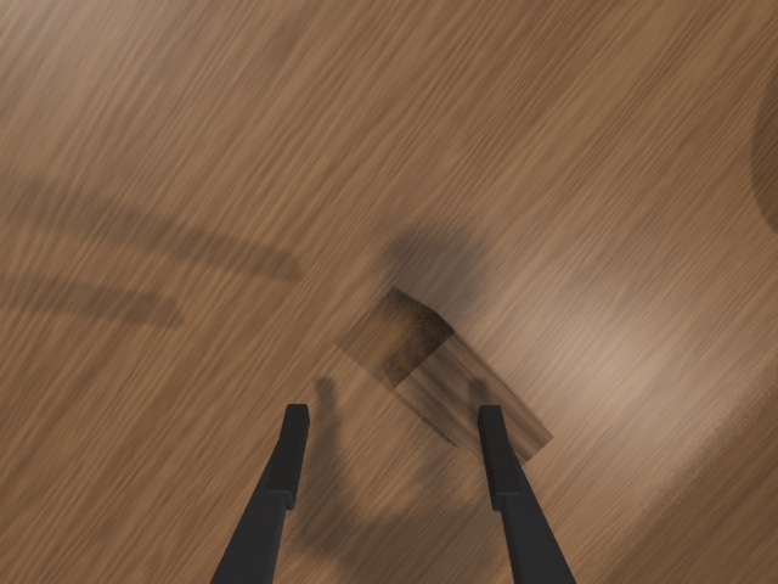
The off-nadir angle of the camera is 26 degrees.
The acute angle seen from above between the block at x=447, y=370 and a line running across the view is 49 degrees.
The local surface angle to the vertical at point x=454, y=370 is 90 degrees.
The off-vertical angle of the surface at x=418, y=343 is 0 degrees.
